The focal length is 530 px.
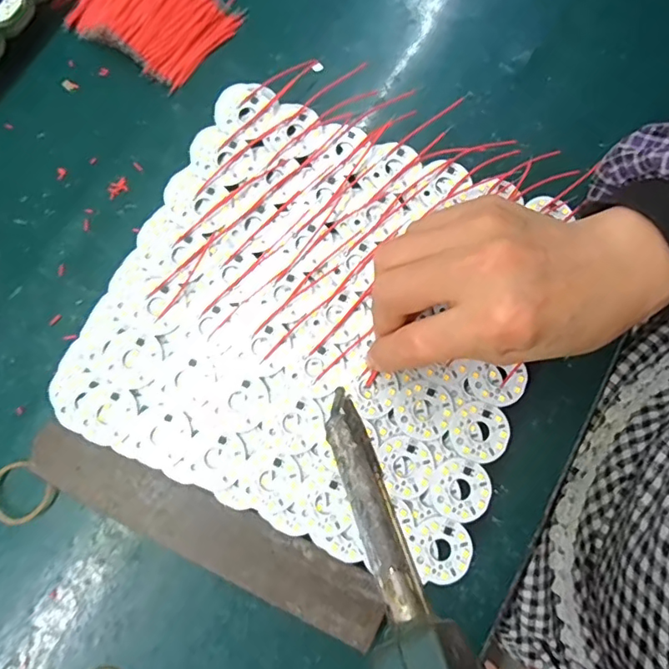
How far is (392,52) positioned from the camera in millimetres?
335

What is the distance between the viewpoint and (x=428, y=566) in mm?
271

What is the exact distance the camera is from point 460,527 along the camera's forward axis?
0.273 metres

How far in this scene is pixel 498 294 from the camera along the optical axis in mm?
205

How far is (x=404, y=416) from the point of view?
28.2 centimetres

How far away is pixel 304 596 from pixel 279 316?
144mm

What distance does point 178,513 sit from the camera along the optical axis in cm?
28.6

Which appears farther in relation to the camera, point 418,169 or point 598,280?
point 418,169

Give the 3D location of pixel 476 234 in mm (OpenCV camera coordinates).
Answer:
(60, -42, 220)

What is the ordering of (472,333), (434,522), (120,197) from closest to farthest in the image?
(472,333), (434,522), (120,197)

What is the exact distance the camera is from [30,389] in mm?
314

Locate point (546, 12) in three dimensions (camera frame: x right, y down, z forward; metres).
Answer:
(0.142, -0.215, 0.336)

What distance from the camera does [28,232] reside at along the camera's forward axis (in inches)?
12.81

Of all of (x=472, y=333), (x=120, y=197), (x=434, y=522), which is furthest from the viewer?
(x=120, y=197)

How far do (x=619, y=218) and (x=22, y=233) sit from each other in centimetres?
33.3

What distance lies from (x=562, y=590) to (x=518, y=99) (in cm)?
31.4

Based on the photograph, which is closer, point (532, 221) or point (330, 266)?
point (532, 221)

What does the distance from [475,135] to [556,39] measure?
9.1 cm

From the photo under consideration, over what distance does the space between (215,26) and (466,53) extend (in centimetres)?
16.6

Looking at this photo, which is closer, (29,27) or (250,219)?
(250,219)

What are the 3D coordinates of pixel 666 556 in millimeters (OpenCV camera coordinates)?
(135, 90, 216)

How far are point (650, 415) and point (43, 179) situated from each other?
40.0cm

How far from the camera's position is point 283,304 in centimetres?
29.2
